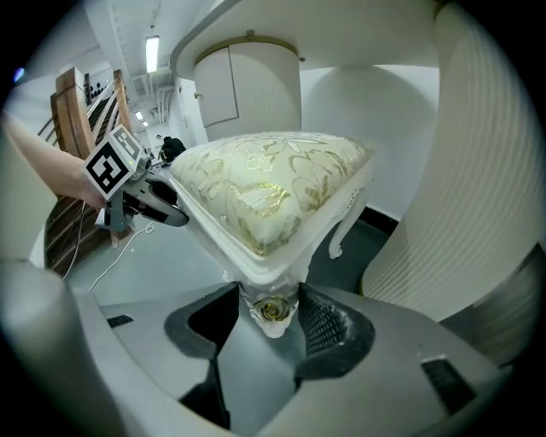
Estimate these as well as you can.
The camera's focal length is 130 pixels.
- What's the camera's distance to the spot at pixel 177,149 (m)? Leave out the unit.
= 2.641
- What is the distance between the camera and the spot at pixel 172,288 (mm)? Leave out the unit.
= 415
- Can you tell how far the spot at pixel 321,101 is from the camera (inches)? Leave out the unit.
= 19.6
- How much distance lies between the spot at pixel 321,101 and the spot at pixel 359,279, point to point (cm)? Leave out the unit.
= 82.2
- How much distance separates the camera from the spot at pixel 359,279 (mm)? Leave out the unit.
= 397
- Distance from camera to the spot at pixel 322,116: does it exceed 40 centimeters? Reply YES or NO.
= YES.
